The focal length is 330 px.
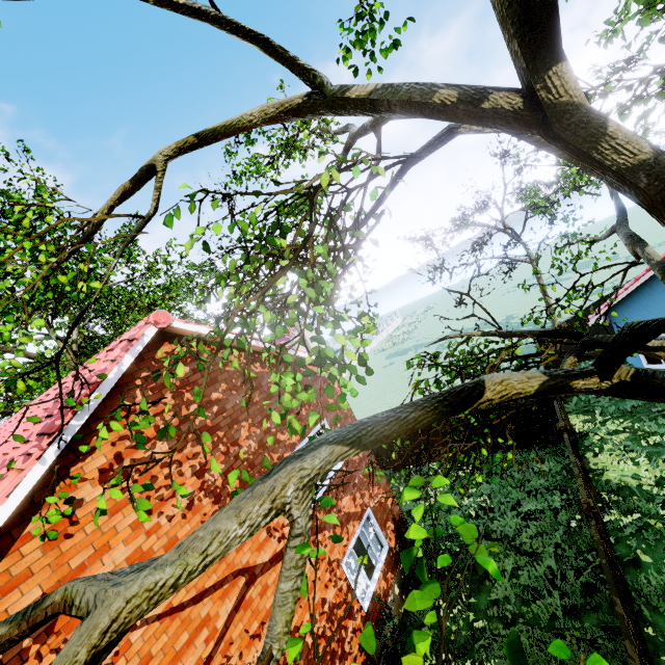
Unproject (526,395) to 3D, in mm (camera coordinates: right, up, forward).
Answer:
(1422, -461, 2439)

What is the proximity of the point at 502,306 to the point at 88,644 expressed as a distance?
4658 centimetres

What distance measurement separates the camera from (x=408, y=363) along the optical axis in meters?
6.17

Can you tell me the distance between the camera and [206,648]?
17.4ft

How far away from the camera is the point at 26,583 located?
403 cm

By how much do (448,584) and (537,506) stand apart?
3.85 metres

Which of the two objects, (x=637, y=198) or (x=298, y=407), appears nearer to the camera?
(x=637, y=198)

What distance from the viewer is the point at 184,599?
5289mm

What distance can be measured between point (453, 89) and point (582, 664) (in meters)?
3.91

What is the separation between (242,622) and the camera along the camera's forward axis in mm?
5871

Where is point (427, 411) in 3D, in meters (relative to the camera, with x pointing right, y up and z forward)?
(0.61, -0.51, 2.12)

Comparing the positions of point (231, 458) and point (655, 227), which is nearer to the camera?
point (231, 458)

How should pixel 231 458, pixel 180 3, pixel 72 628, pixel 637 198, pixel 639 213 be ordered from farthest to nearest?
pixel 639 213
pixel 231 458
pixel 72 628
pixel 637 198
pixel 180 3

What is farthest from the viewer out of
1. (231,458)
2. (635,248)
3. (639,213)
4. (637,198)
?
(639,213)

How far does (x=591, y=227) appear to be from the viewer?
251 ft

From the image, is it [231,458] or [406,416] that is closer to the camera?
[406,416]

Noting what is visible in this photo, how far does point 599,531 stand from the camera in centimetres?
696

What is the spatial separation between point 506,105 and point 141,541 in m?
7.16

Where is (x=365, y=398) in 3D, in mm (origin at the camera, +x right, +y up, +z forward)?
(3019, -6086, 30672)

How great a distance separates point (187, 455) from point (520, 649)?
618 centimetres

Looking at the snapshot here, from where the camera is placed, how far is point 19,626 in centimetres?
139

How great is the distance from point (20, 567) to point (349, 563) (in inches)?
277

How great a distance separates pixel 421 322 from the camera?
5838 cm
